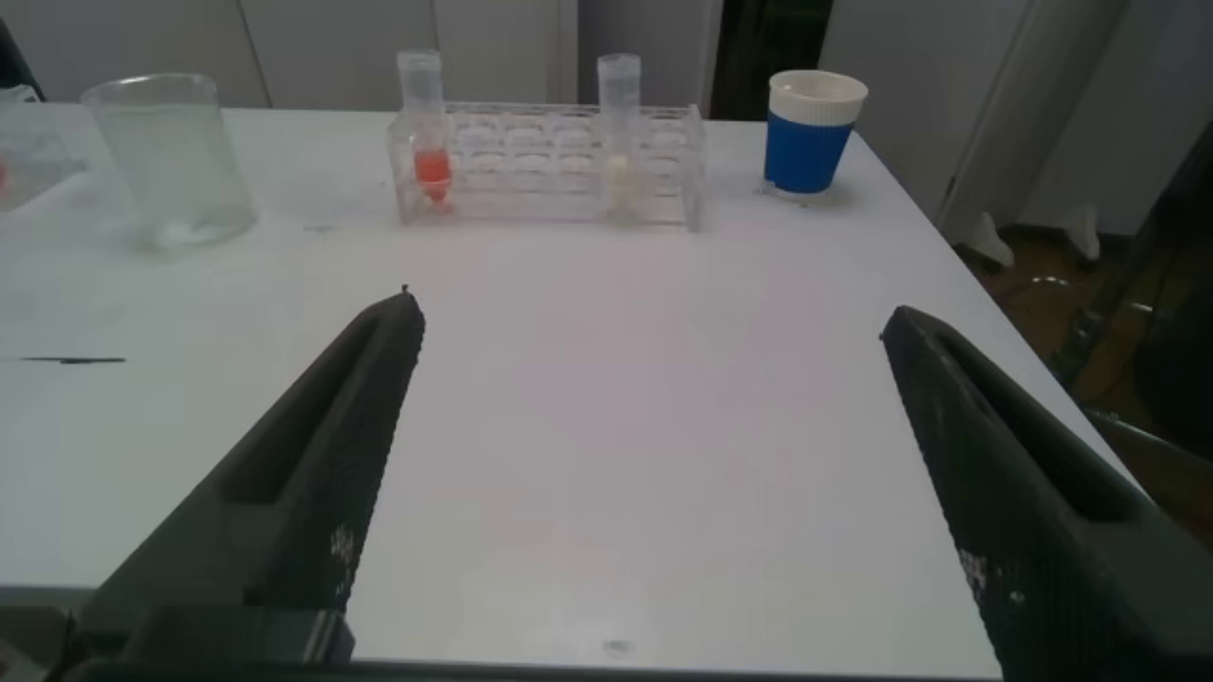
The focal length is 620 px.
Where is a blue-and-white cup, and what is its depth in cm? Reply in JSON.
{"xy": [819, 97], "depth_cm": 51.3}
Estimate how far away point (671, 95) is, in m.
1.237
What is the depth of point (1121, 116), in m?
1.638
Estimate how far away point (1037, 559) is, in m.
0.078
